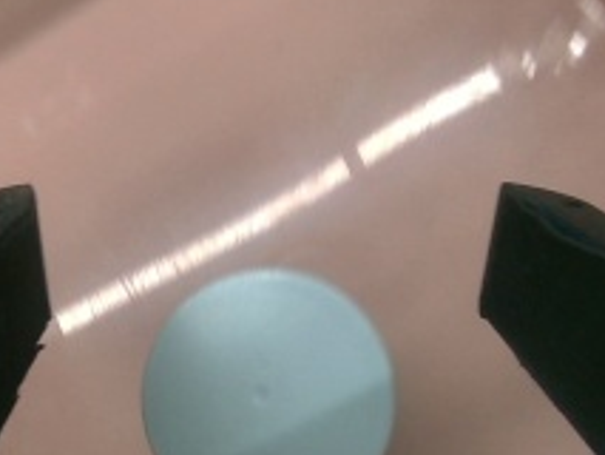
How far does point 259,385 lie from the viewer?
9.4cm

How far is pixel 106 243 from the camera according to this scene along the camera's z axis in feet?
0.54

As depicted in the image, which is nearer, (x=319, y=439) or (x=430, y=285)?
(x=319, y=439)

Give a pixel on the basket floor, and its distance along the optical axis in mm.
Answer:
[484, 7], 167 mm

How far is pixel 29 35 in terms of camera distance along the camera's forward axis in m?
0.18

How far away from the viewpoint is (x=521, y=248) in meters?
0.10

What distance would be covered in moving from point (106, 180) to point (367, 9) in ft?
0.28

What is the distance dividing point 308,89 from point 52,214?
0.08 meters

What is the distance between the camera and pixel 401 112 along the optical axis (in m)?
0.16

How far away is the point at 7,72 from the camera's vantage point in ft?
0.60

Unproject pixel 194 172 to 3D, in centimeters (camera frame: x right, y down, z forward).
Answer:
(-3.0, -1.5, 16.6)

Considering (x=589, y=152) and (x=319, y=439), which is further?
(x=589, y=152)

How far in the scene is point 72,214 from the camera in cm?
16.7

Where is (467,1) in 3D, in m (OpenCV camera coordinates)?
(0.042, -0.058, 0.168)

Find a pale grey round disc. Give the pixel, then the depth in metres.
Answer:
[268,396], 0.094 metres

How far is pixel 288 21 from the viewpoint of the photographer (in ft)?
0.57

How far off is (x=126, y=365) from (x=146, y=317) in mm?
13

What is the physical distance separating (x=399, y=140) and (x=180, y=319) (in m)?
0.08

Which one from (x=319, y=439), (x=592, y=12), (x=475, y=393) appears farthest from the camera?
(x=592, y=12)
